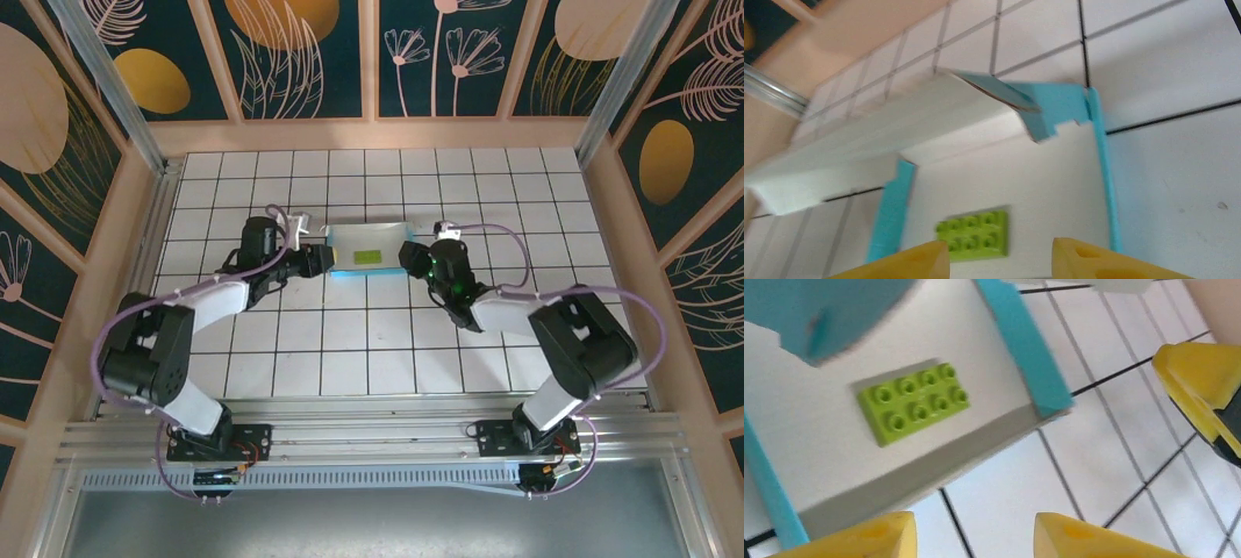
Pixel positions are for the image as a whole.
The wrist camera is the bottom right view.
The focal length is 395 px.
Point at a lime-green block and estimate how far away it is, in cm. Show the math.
Position in the image: (916, 400)
Edge pixels: (902, 376), (924, 427)
Span in the image = sqrt((924 - 902)^2 + (427 - 376)^2) = 56 px
Actual span ≈ 3.2 cm
Depth = focal length * actual span / span in the image = 395 * 3.2 / 56 = 22.6 cm
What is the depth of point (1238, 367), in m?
0.179
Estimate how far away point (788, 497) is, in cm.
17.5
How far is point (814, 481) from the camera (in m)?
0.184
